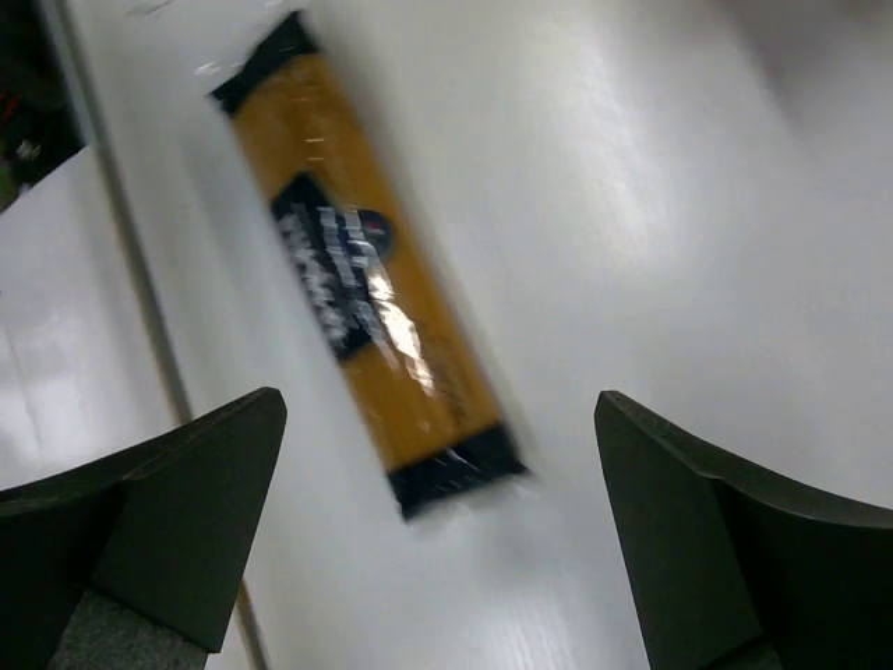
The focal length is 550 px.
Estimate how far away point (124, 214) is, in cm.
38.9
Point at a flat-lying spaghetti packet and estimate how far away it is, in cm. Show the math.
Pixel: (423, 397)
Edge pixels: (261, 41), (464, 490)
Size in pixels = sqrt((464 - 261)^2 + (490 - 41)^2) = 493 px
Physical size: about 27.2 cm
Depth = focal length * physical size / size in pixels = 550 * 27.2 / 493 = 30.3 cm
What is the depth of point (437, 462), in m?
0.279
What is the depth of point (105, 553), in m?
0.076
